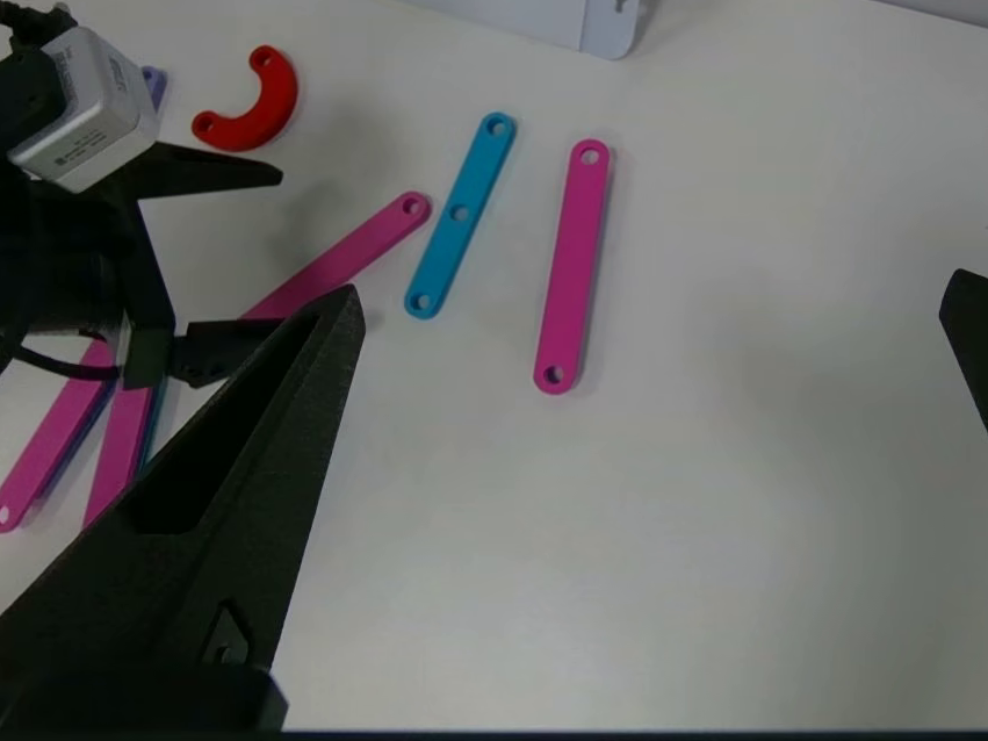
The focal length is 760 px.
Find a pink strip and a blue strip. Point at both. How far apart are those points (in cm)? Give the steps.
Pink strip: at (586, 181), depth ~ 38.6 cm
Blue strip: at (442, 257), depth ~ 39.4 cm
Gap across the image ~ 8.4 cm
Depth gap = 39.4 - 38.6 = 0.8 cm
Straight-line distance = sqrt(gap across the image**2 + depth gap**2) = sqrt(8.4**2 + 0.8**2) = 8.4 cm
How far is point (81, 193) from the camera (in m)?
0.299
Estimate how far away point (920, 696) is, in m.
0.318
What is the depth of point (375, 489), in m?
0.376
